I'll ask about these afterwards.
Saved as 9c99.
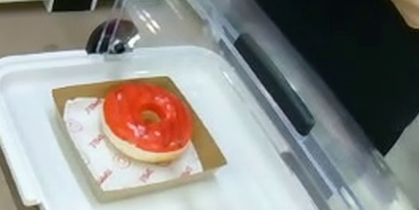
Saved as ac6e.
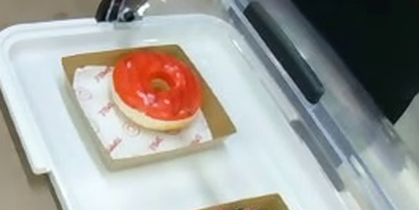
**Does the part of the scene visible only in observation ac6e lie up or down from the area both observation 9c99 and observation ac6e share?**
down

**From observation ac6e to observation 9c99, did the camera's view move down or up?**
up

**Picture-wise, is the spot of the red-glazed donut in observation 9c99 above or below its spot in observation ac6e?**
below

